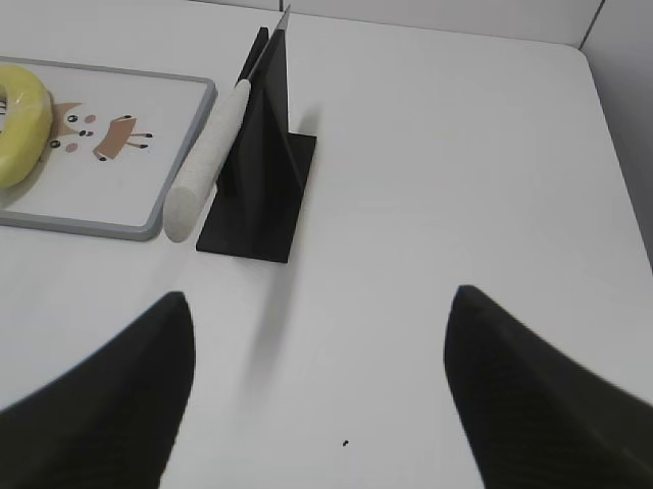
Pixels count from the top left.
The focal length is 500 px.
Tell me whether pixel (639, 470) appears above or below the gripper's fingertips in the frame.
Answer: below
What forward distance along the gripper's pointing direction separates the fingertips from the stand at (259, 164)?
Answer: 278 mm
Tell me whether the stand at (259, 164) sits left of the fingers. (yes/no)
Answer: yes
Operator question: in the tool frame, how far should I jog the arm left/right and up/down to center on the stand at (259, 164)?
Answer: 45 mm to the left, then 45 mm down
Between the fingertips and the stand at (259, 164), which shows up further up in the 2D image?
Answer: the stand at (259, 164)
